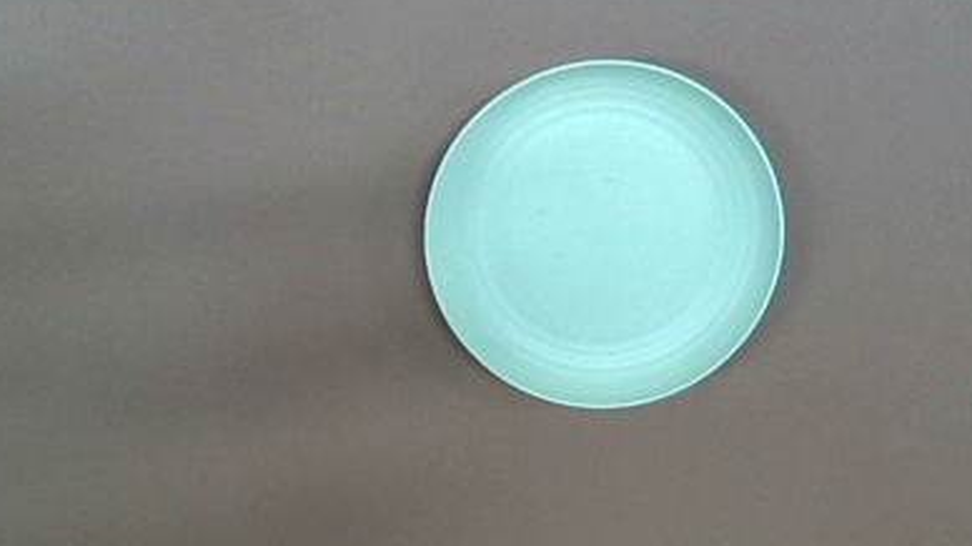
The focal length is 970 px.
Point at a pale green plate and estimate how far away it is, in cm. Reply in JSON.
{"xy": [604, 231], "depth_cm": 62.8}
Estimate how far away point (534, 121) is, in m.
0.61
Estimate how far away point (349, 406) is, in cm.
66.6
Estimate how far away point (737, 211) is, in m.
0.62
